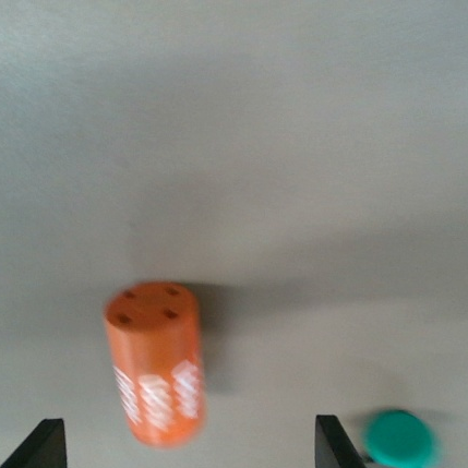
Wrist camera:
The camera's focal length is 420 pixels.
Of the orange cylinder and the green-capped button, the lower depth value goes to the orange cylinder.
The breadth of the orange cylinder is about 44 mm.
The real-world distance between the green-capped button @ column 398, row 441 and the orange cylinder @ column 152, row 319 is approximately 158 mm.
